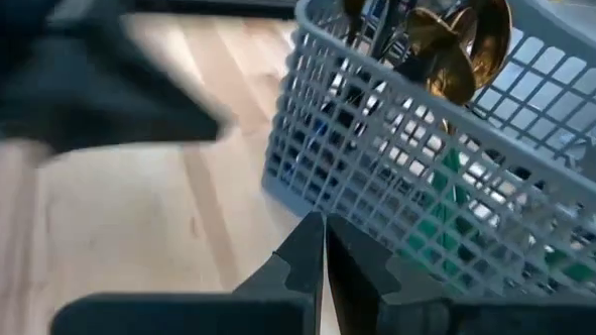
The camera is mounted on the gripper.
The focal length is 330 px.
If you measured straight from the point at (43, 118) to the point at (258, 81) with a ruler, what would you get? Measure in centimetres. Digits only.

24.6

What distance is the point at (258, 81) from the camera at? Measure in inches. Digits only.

13.9

